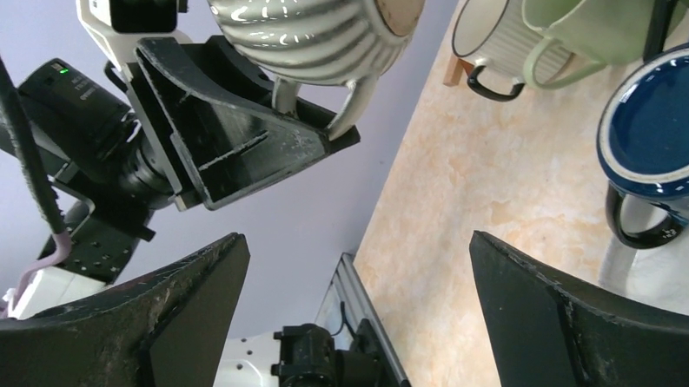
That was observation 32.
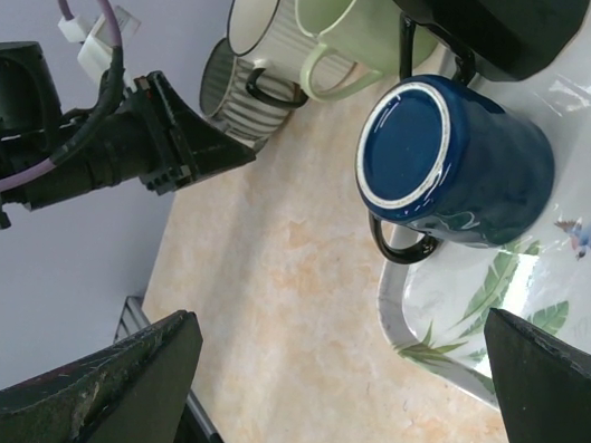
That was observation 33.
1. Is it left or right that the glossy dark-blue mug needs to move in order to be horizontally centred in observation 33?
left
